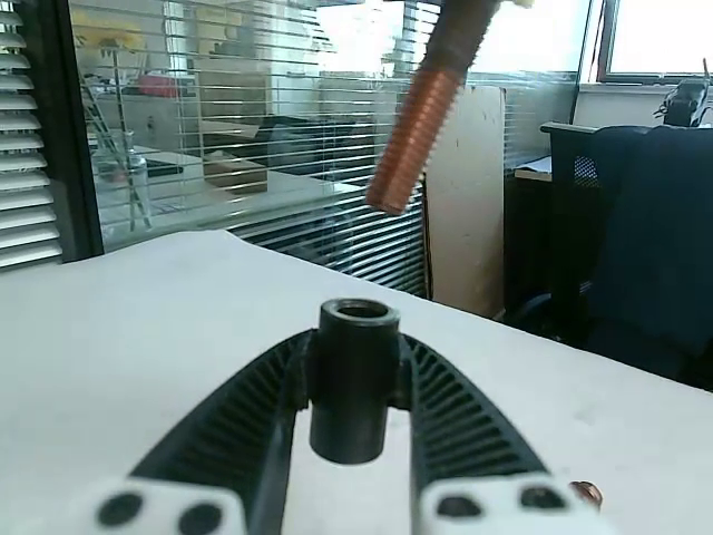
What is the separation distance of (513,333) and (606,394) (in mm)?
108

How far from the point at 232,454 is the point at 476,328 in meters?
0.43

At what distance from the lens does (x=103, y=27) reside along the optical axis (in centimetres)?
66.4

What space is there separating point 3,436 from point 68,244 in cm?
39.1

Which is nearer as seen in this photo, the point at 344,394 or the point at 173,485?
the point at 173,485

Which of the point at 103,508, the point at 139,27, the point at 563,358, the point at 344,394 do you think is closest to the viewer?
the point at 103,508

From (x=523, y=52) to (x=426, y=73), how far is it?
70.76 inches

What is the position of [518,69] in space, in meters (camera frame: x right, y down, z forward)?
(0.502, -0.656, 1.672)

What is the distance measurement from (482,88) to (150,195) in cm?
96.4

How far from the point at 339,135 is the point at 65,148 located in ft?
1.79

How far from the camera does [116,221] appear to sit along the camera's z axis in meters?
0.75

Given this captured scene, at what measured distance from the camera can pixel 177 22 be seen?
74.1cm

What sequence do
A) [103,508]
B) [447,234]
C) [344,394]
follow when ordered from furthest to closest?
[447,234], [344,394], [103,508]

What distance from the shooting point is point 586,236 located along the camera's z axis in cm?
57.0

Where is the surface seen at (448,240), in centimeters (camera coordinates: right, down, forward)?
(21.2, -7.2, 130.5)

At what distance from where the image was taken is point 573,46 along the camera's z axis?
6.619ft

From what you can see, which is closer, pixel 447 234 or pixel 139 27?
pixel 139 27

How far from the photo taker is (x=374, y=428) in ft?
0.41

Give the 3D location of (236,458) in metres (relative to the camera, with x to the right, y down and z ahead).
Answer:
(-0.022, 0.033, 0.086)

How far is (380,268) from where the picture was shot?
1.22 metres

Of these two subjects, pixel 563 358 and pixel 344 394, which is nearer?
pixel 344 394

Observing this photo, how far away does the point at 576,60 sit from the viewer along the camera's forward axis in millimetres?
2069

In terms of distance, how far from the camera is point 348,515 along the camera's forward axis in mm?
277
